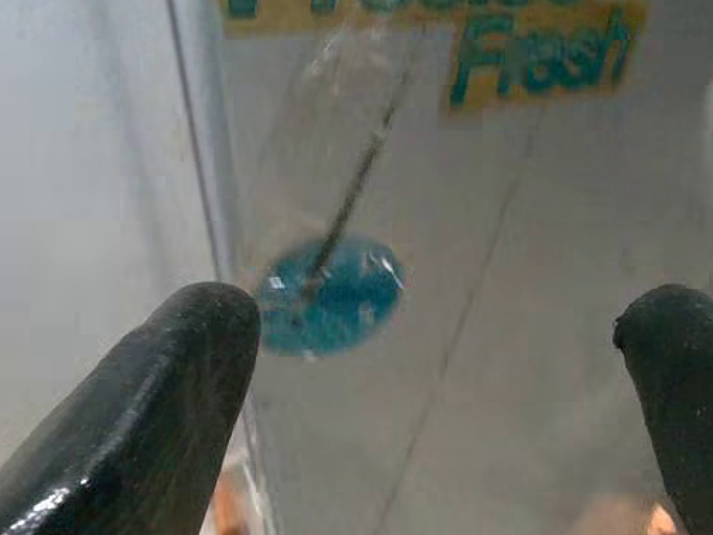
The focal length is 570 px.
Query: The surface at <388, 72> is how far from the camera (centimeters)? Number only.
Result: 21.8
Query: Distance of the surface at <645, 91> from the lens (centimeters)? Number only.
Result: 27.4
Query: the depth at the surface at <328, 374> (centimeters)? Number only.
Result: 28.6
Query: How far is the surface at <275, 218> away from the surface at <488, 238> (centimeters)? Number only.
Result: 10.9
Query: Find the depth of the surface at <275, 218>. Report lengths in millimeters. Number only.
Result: 233
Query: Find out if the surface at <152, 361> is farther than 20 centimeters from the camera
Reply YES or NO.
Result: NO.
